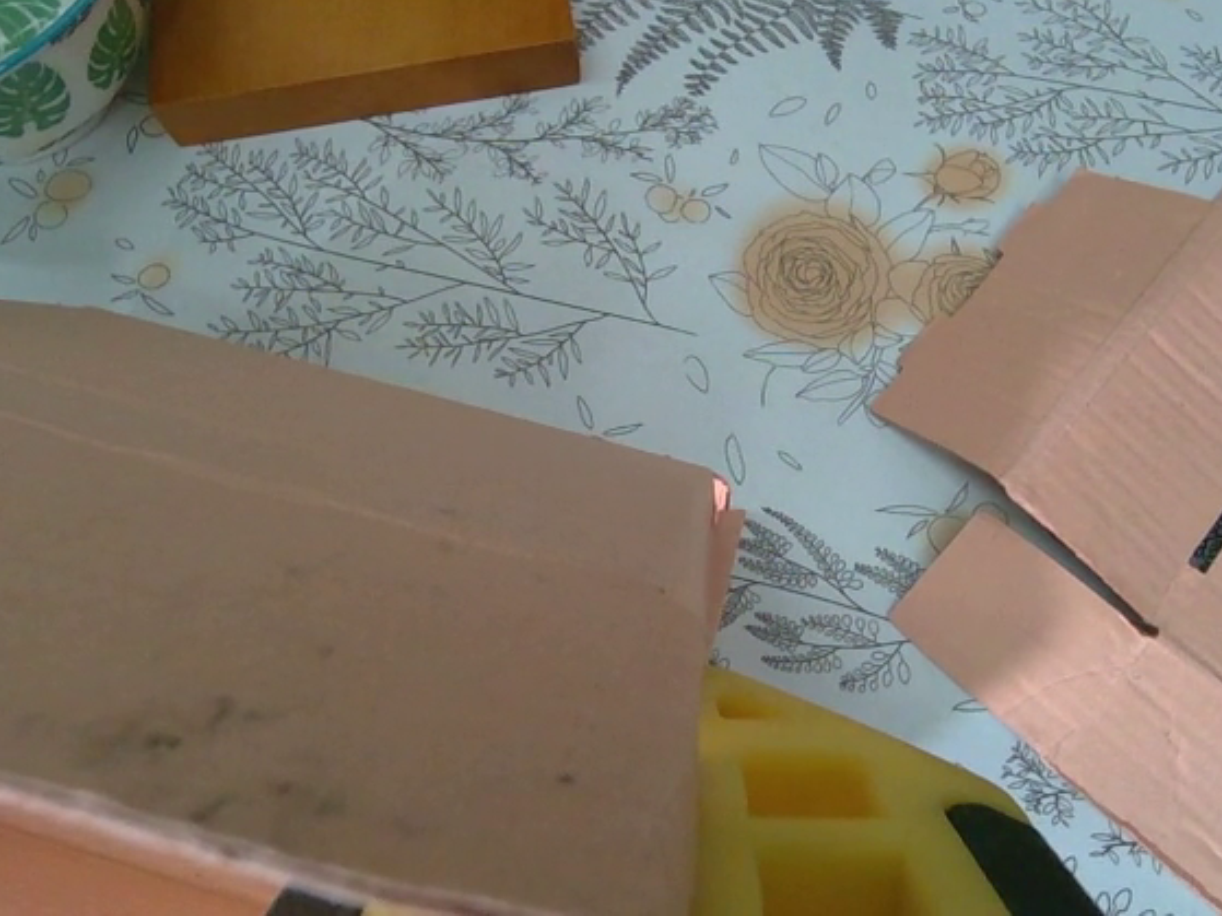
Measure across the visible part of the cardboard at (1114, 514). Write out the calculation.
Physical size ~ 15.8 cm
Opposite edges: (1114, 180), (1114, 818)
Size in pixels = 818 - 180 = 638 px
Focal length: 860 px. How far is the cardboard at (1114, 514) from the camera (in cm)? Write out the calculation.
Distance = focal length * physical size / size in pixels = 860 * 15.8 / 638 = 21.3 cm
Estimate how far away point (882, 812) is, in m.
0.065
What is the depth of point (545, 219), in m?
0.240
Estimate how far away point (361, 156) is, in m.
0.247
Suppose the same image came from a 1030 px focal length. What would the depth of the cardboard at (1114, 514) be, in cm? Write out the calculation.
Distance = focal length * physical size / size in pixels = 1030 * 15.8 / 638 = 25.5 cm
